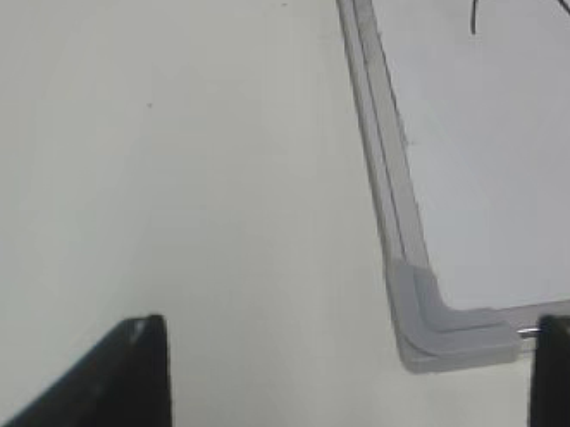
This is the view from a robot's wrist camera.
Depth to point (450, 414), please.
Around 0.343 meters.
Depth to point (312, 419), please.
Around 0.349 meters.
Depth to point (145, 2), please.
Around 0.502 meters.
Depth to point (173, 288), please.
Around 0.390 meters.
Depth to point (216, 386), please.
Around 0.361 meters.
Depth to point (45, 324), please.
Around 0.387 meters.
